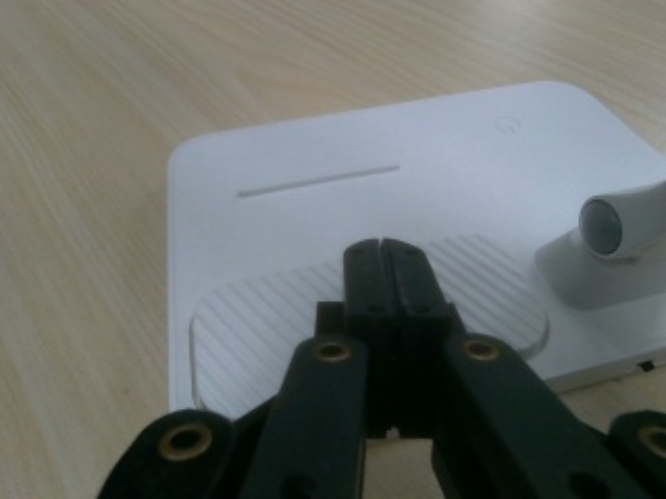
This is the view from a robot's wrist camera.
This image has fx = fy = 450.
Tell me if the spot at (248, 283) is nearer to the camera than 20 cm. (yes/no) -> yes
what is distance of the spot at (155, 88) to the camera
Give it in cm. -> Roughly 22.1 cm from the viewpoint.
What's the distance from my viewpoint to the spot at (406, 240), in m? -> That's 0.134 m.
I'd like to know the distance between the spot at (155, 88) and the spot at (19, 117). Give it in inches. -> They're about 2.4 in apart.
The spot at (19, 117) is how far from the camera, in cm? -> Approximately 20.8 cm.
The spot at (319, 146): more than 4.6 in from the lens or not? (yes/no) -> yes
